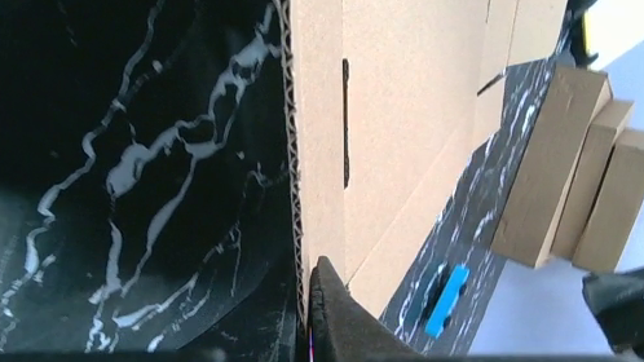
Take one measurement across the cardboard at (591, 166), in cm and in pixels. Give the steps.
Real span ≈ 22.9 cm
Edge pixels: (555, 255), (618, 101)
Span in the image = √((618 - 555)² + (255 - 101)²) = 166 px
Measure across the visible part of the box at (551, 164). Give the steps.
Real span ≈ 25.6 cm
Edge pixels: (514, 259), (588, 71)
Span in the image = √((588 - 514)² + (259 - 71)²) = 202 px
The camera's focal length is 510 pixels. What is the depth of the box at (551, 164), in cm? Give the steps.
Distance = focal length × real span / span in the image = 510 × 25.6 / 202 = 64.6 cm
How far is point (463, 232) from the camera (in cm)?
55.5
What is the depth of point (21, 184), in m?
0.15
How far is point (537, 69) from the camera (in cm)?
57.9
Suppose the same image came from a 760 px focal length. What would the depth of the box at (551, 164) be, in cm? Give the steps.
Distance = focal length × real span / span in the image = 760 × 25.6 / 202 = 96.3 cm
